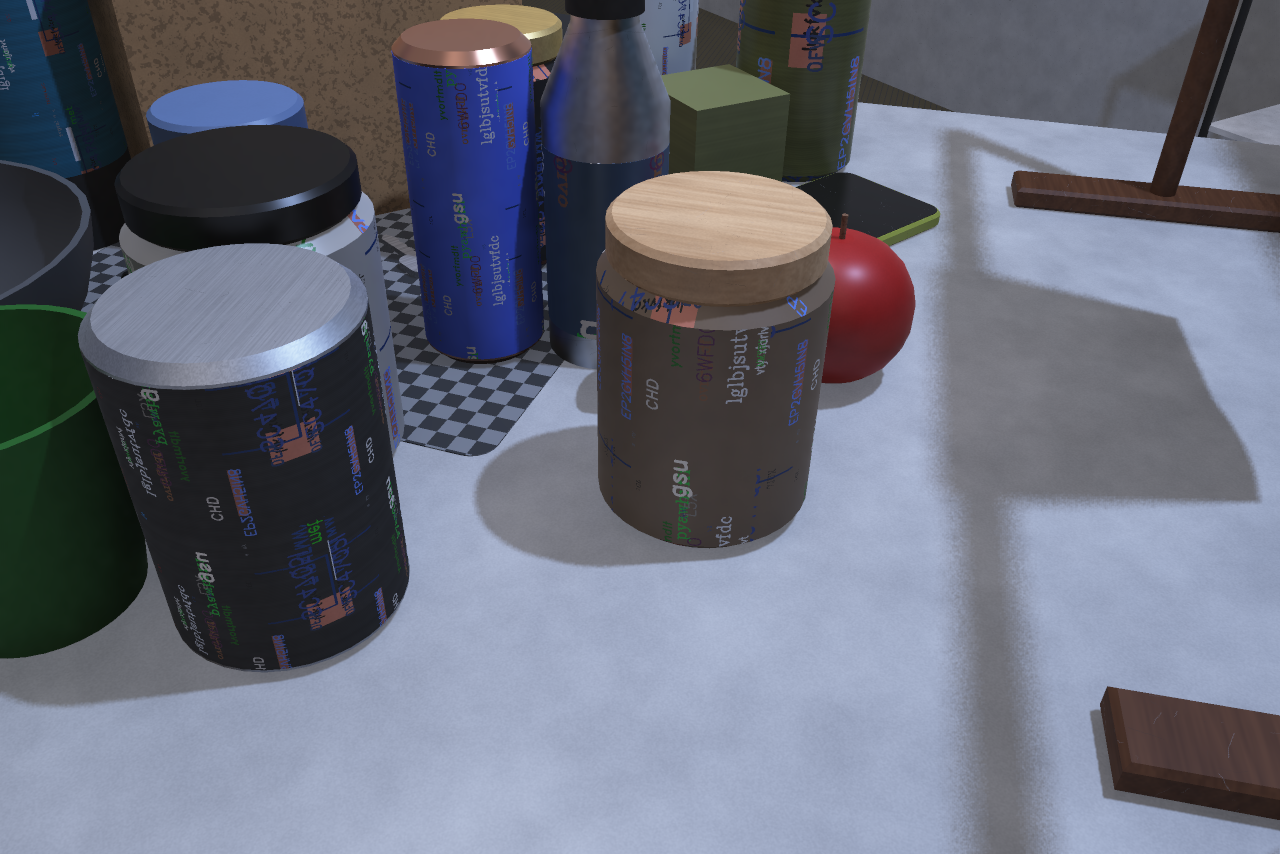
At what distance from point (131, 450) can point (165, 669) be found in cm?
8.3

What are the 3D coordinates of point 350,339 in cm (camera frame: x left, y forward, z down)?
(7.6, 27.6, -2.3)

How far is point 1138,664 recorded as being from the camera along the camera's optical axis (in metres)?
0.326

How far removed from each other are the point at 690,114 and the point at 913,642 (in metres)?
0.331

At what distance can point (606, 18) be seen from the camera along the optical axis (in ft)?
1.257

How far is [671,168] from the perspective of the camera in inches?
23.33

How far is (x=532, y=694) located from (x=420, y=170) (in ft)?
0.695

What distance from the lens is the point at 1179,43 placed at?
9.047 feet

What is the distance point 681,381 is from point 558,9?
4498mm

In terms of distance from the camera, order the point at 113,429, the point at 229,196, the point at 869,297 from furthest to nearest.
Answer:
the point at 869,297 > the point at 229,196 > the point at 113,429

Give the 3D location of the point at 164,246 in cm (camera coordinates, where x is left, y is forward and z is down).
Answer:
(14.6, 32.3, -5.5)

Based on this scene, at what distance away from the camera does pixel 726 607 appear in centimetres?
34.4

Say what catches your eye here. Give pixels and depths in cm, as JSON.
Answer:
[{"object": "jar", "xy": [710, 354], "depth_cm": 31.4}]

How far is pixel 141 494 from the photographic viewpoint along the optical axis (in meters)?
0.283

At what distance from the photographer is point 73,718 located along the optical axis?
30.4 centimetres

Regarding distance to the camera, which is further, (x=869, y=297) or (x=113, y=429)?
(x=869, y=297)

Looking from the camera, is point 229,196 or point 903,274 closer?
point 229,196

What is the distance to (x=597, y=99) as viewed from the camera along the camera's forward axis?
393mm
